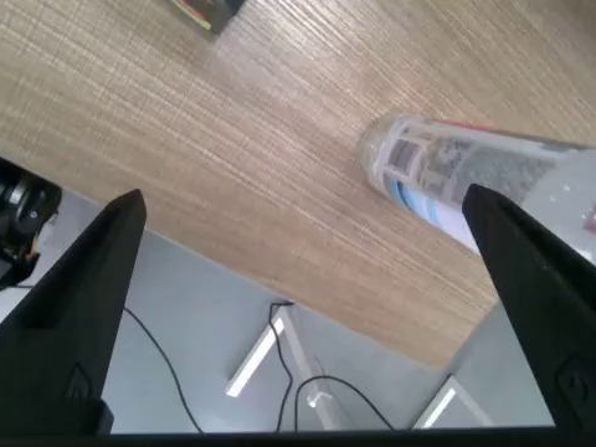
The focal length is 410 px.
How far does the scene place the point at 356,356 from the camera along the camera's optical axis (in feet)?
4.421

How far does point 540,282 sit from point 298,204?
0.205 meters

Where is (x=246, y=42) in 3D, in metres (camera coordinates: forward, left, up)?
(0.246, 0.032, 0.110)

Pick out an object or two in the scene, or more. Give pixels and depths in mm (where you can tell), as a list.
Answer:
- clear bottle [458,168]
- counter [123,112]: 241 mm

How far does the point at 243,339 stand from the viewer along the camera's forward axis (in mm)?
1198

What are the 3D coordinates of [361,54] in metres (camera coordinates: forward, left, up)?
(0.267, -0.041, 0.110)

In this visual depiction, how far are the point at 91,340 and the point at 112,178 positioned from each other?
7.48 inches

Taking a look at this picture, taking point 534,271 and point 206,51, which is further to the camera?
point 206,51

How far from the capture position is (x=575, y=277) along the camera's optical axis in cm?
9.0

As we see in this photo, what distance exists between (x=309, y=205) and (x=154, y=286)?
89.3 cm

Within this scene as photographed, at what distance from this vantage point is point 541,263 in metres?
0.094

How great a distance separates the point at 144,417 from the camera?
1.180m

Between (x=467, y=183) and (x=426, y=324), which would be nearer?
(x=467, y=183)

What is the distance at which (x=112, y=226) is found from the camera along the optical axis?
0.100 m

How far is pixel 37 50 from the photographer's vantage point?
218mm

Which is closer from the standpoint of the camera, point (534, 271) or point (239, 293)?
point (534, 271)

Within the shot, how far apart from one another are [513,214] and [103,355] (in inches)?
4.24

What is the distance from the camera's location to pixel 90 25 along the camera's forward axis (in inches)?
8.71
